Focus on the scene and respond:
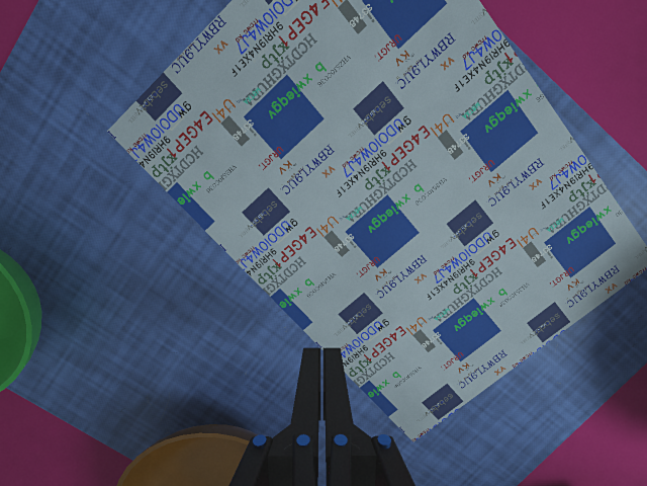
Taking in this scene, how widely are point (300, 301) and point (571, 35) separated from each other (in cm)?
22.9

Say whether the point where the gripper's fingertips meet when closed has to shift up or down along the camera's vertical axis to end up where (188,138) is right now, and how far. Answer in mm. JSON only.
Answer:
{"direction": "up", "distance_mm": 127}

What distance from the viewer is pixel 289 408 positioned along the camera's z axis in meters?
0.23

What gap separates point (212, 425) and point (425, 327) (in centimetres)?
15.5

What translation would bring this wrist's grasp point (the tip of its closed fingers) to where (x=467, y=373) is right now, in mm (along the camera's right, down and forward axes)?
(104, 30, 56)

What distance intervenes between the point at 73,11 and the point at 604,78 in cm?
31.0

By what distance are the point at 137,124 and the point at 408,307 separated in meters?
0.21

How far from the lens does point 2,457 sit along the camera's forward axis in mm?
236

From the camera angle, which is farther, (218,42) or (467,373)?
(467,373)

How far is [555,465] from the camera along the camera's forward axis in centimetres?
24.7

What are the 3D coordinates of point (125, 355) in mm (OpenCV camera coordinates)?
(-137, 78, 220)

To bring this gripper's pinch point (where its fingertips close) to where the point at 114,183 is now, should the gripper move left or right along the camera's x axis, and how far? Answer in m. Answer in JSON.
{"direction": "left", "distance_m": 0.128}

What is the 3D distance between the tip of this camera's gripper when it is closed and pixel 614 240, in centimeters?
20.7

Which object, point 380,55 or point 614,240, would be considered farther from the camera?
point 614,240

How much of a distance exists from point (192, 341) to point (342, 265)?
0.12m

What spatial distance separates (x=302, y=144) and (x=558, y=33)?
0.16 meters

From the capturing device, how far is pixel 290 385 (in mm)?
227

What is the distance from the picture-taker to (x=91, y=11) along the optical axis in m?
0.18

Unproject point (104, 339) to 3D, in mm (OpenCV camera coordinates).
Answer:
(-150, 66, 217)

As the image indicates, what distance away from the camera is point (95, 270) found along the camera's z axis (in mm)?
207

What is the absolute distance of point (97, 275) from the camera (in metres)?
0.21

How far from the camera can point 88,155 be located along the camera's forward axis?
0.19 metres

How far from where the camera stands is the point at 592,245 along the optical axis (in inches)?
8.28

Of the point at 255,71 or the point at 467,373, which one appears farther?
the point at 467,373

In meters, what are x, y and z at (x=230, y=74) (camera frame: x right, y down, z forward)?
(-0.054, -0.098, 0.185)
